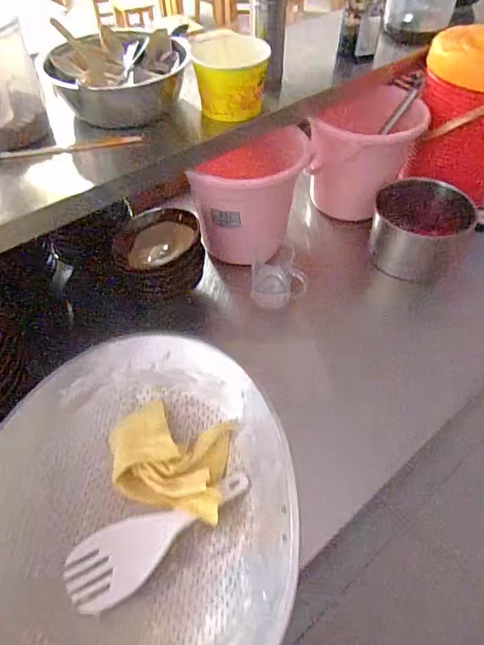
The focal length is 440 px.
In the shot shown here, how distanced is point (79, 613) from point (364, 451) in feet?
1.969

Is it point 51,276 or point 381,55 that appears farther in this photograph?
point 381,55

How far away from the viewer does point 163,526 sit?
0.585m

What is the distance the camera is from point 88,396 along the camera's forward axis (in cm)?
67.8

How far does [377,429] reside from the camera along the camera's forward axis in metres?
0.924

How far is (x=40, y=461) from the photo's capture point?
0.612 metres

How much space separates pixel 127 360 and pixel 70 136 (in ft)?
1.329

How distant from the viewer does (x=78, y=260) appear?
2.482ft

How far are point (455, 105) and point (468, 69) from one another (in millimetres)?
68

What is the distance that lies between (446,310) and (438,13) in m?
0.694

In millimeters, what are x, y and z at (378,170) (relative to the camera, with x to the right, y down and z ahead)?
(270, -302, 883)

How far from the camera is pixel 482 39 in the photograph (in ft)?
3.007

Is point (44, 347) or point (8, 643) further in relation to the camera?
point (44, 347)

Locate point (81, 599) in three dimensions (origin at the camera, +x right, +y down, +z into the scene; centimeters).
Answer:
(-19.3, 33.4, 53.4)

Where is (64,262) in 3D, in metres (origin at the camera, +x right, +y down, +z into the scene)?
(-0.293, -0.100, 0.737)

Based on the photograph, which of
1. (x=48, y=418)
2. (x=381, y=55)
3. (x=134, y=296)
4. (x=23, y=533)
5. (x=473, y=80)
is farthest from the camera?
(x=381, y=55)

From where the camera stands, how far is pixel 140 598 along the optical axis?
0.550 meters

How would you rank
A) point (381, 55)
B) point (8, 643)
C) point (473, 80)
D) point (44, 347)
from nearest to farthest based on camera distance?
point (8, 643), point (44, 347), point (473, 80), point (381, 55)

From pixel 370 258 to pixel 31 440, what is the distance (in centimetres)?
72.7

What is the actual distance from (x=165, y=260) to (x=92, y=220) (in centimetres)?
14.7

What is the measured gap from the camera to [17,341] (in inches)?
26.85

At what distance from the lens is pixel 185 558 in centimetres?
58.6

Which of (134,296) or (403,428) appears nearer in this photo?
(134,296)
